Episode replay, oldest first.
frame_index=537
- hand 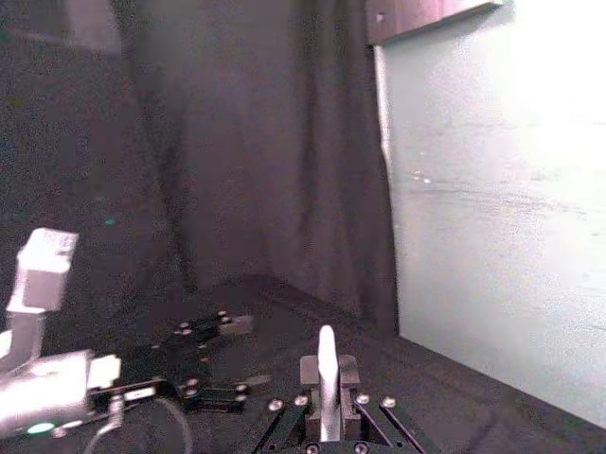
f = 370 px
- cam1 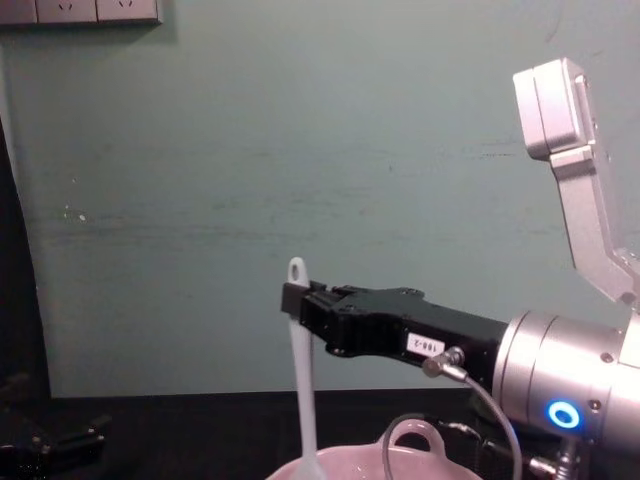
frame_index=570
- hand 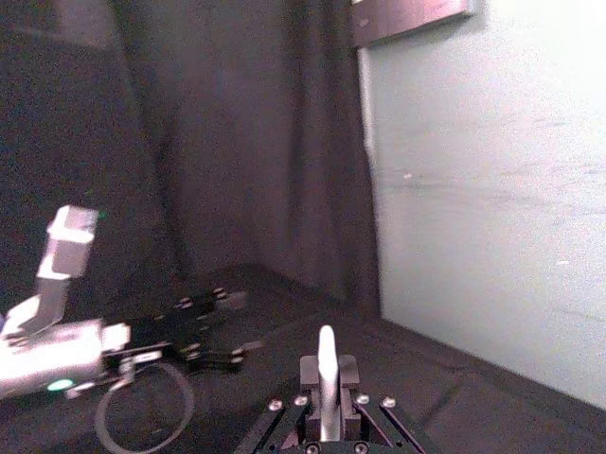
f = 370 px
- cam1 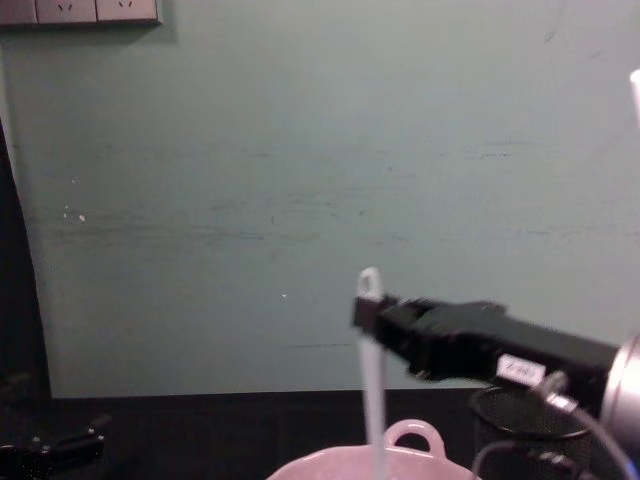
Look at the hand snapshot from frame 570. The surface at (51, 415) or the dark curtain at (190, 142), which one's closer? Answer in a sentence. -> The closer one is the surface at (51, 415).
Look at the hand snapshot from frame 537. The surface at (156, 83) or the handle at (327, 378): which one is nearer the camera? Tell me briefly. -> the handle at (327, 378)
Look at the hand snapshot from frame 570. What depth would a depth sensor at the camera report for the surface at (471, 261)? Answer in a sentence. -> The camera is 78.3 centimetres from the surface at (471, 261).
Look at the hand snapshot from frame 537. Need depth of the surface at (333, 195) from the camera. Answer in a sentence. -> It's about 87.0 centimetres away.
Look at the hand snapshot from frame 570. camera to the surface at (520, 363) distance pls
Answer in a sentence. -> I'd estimate 75.4 centimetres.
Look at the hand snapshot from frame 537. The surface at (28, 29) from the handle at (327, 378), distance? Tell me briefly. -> Close to 72.9 centimetres.
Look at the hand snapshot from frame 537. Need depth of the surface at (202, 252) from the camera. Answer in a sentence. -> It's roughly 82.3 centimetres from the lens.
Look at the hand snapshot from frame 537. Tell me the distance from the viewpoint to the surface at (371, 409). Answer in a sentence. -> It's 12.8 centimetres away.
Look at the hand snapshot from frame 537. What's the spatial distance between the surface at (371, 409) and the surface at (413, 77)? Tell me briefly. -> roughly 76.7 centimetres
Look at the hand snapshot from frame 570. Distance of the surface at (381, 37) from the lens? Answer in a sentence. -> Its depth is about 77.6 centimetres.
